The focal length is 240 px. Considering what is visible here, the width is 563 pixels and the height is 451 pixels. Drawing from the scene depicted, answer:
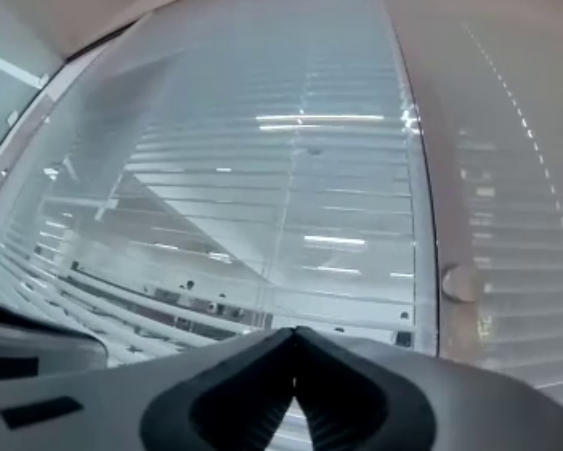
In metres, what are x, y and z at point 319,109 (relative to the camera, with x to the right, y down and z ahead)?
(0.053, -0.162, 0.315)

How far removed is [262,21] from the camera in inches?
19.28

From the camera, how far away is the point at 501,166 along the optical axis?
22.3 centimetres

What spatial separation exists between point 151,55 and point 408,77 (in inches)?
26.48

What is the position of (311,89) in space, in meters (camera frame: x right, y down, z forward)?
(0.046, -0.209, 0.337)

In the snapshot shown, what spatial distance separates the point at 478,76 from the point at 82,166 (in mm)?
750

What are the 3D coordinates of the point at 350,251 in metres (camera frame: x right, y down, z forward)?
(0.067, 0.025, 0.230)

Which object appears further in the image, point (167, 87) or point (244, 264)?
point (167, 87)

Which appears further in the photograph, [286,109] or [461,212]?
[286,109]

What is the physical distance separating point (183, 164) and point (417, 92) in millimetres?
350

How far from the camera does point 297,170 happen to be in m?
0.28

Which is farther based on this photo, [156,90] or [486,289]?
[156,90]

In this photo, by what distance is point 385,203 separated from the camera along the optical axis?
24.0 cm

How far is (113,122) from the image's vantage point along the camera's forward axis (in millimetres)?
443

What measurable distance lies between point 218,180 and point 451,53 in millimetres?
450

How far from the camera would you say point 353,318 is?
20.5 cm

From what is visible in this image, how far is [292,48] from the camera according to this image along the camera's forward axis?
400 mm

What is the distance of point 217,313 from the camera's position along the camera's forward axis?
23.6 cm

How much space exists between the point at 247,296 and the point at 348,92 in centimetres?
30.5

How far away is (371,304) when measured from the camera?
206 millimetres

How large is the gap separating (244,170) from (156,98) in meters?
0.31

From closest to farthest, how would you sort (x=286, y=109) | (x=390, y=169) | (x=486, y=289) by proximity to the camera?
(x=486, y=289) → (x=390, y=169) → (x=286, y=109)

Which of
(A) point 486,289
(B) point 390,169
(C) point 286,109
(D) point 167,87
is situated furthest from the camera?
(D) point 167,87
